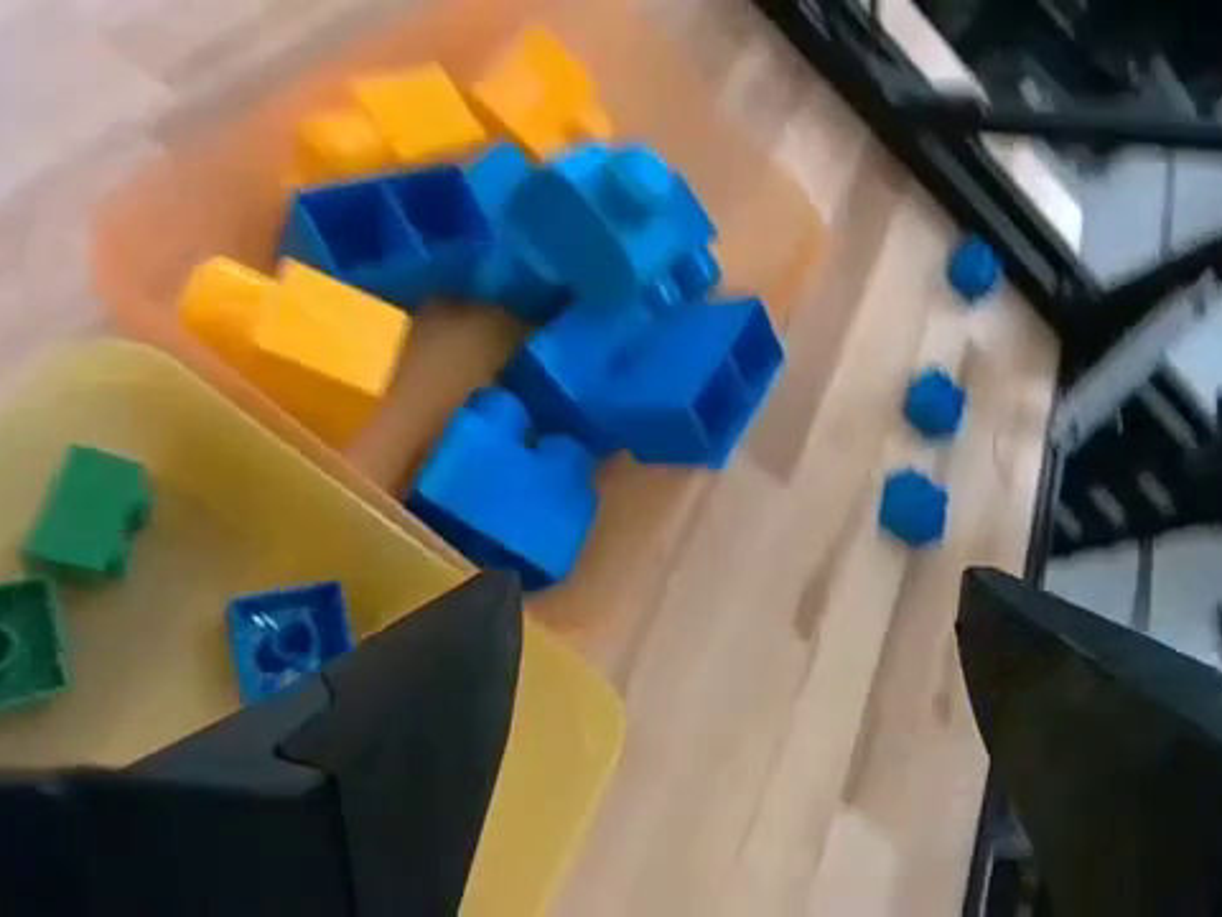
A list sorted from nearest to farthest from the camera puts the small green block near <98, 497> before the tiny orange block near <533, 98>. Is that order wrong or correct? correct
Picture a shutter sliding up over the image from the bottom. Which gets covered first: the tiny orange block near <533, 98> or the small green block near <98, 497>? the small green block
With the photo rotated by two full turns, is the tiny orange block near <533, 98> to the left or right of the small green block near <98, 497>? right
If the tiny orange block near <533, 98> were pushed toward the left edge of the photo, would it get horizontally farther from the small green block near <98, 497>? no
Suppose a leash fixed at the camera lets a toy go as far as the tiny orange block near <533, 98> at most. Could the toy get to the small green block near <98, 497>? yes
